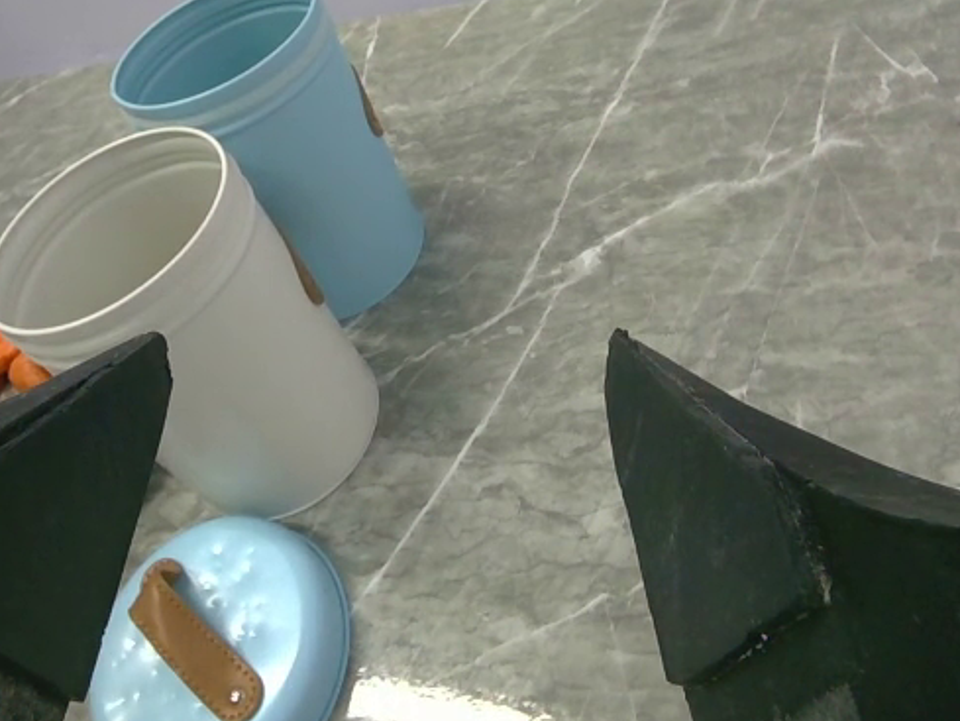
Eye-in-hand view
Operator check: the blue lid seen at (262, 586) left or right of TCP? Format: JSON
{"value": "left"}

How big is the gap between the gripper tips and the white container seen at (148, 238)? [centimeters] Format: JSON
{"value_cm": 23.1}

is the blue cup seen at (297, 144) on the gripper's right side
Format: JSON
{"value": false}

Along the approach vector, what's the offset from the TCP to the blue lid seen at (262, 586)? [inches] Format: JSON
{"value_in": 0.6}

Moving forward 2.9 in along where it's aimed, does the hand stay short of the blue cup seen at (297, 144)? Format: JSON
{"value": true}

